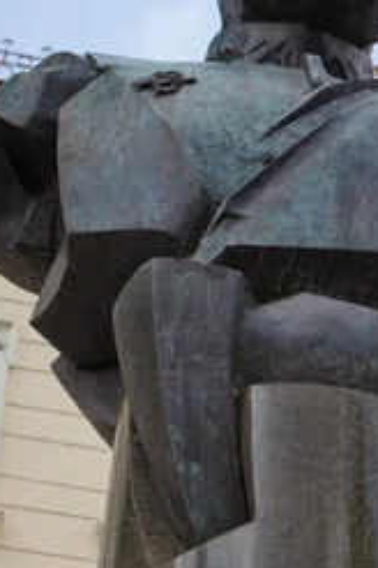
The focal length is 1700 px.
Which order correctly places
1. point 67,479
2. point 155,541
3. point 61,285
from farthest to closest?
point 67,479 → point 61,285 → point 155,541

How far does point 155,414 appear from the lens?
3774mm

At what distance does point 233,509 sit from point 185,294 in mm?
533

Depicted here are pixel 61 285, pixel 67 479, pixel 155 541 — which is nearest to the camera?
pixel 155 541

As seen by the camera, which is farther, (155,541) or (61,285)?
(61,285)

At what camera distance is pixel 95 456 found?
599 inches

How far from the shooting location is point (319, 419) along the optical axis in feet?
12.0

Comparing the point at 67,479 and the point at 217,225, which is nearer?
the point at 217,225

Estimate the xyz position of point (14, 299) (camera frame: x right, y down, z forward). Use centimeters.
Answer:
(-162, 14, 1601)

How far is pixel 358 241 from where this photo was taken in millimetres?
3989

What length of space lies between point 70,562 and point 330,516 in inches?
446

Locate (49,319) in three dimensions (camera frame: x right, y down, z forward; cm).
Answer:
(-36, 9, 444)

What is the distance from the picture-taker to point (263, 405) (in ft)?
12.2

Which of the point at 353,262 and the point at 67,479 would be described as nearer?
the point at 353,262

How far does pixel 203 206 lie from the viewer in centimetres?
418

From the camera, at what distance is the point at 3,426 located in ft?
50.2

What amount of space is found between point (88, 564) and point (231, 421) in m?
11.1

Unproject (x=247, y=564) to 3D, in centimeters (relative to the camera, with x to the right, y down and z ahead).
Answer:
(12, 57, 344)

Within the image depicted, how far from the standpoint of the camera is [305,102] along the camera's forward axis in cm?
436

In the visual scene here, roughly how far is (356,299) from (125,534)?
78cm

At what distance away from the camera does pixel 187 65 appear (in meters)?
4.71

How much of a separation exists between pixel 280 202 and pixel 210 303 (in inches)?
13.6

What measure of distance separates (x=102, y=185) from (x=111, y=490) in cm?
76
